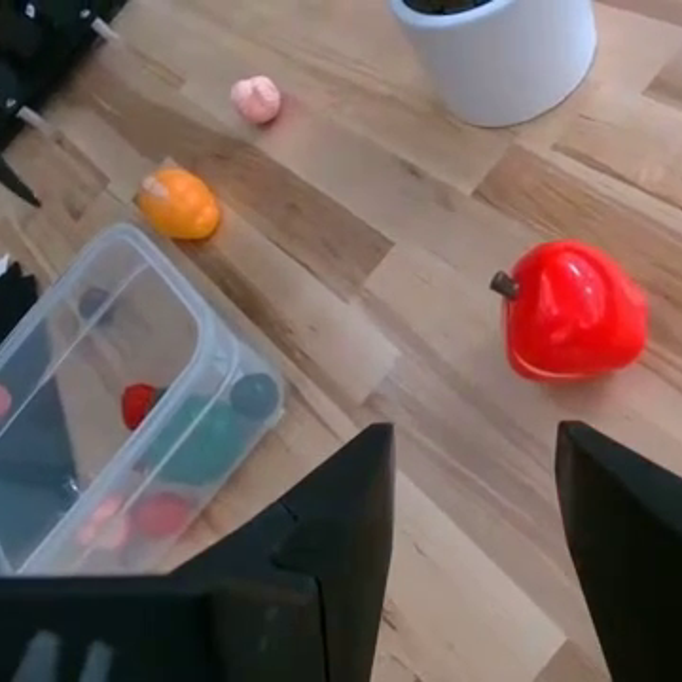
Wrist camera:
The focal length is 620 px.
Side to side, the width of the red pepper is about 58 mm.
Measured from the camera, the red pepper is 234 mm away.
